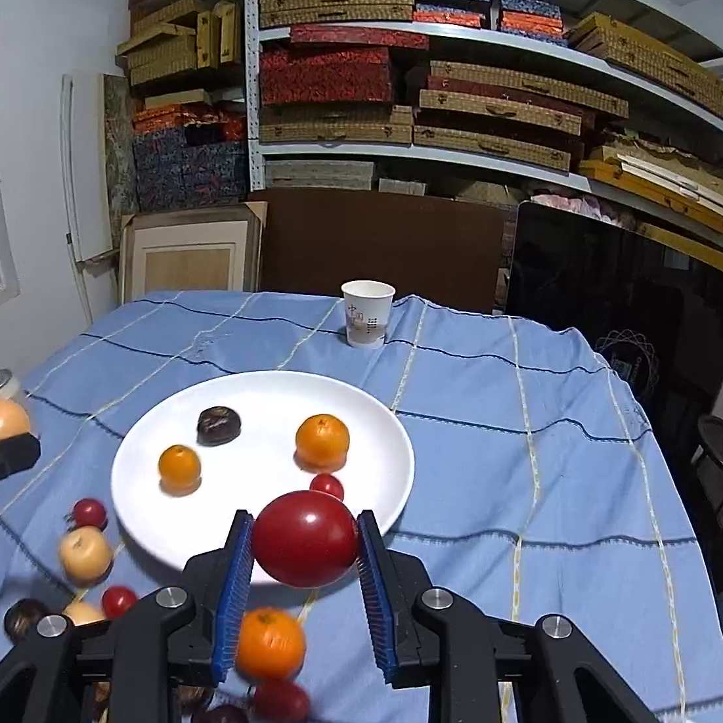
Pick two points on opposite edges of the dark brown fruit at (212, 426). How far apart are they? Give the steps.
Actual size ~ 4.3 cm
Opposite edges: (196, 426), (241, 426)
Size in pixels = 241 - 196 = 45 px
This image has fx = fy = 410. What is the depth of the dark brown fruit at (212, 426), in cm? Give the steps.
Distance from the camera = focal length * actual size / size in pixels = 410 * 4.3 / 45 = 39.2 cm
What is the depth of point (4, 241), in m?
1.02
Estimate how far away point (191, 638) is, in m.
0.07
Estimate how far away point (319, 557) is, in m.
0.10
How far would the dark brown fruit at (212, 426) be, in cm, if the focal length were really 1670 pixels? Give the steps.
Distance from the camera = focal length * actual size / size in pixels = 1670 * 4.3 / 45 = 159.6 cm
